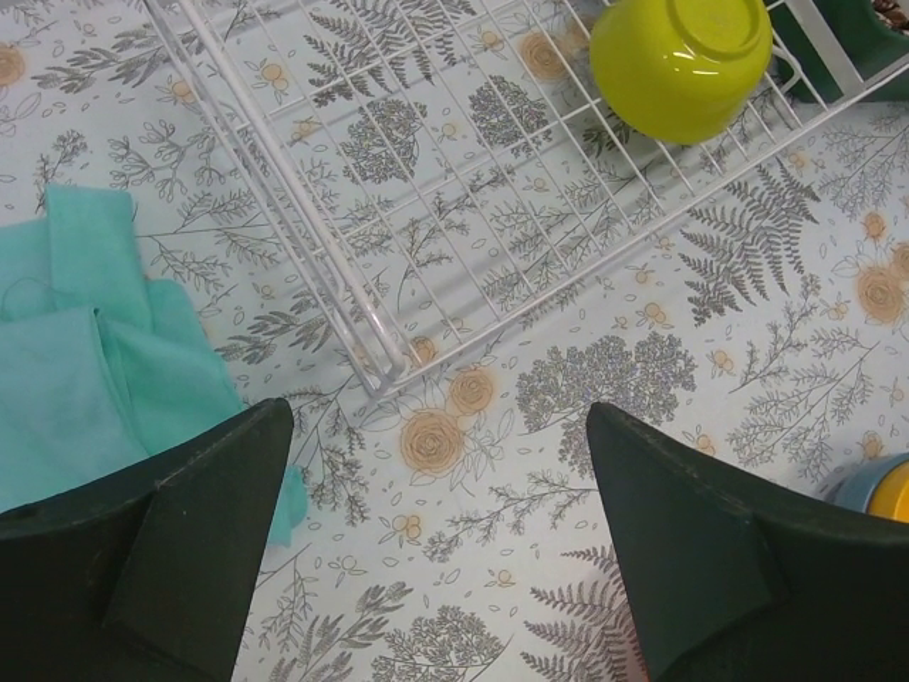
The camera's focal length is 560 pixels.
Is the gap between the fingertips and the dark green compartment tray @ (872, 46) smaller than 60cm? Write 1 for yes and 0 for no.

1

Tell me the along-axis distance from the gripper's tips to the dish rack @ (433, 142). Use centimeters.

Around 26.3cm to go.

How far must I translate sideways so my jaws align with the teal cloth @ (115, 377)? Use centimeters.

Should be 15.7cm left.

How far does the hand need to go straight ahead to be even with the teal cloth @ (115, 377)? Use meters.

About 0.076m.

